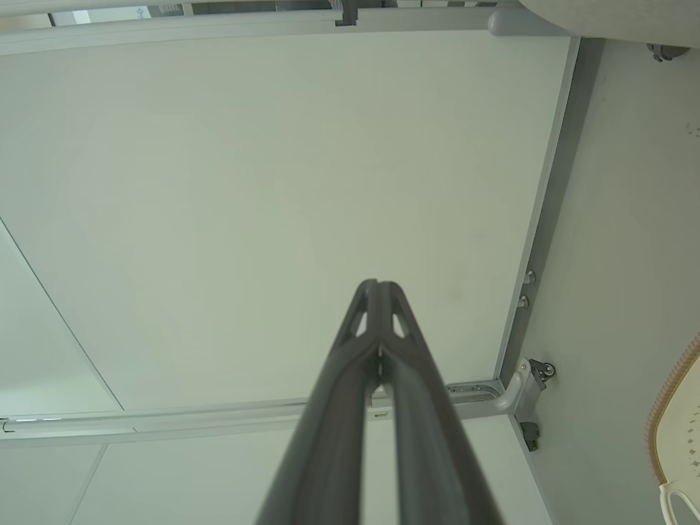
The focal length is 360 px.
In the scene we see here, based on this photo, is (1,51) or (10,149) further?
(10,149)

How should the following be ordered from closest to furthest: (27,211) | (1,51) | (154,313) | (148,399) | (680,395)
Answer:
(680,395), (1,51), (27,211), (154,313), (148,399)

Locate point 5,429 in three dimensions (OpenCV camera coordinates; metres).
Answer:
(-1.016, 0.491, 1.046)

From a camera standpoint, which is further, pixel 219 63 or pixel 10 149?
pixel 10 149

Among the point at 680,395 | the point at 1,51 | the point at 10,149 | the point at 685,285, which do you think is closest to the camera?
the point at 680,395

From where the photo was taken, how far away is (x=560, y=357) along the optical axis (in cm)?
85.3

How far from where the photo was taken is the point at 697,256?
47.9 cm

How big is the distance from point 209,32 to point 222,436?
0.965 m

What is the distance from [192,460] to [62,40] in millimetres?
971

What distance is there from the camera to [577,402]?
0.796 meters

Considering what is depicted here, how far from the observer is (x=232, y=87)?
2.143 feet

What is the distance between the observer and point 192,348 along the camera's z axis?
984 millimetres

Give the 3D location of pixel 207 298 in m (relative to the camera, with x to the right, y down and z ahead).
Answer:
(-0.351, 0.090, 0.896)

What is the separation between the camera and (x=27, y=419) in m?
1.104

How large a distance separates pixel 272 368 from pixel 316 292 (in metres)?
0.301

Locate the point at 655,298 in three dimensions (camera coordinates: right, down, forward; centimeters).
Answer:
(50.7, 6.0, 55.8)

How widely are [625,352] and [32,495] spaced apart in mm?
1417

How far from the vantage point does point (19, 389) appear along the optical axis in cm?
104.9

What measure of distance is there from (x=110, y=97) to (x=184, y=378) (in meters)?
0.749

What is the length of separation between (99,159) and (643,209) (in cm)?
100.4

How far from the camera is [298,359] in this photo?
3.351 ft

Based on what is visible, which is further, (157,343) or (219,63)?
(157,343)

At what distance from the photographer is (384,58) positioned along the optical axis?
630mm
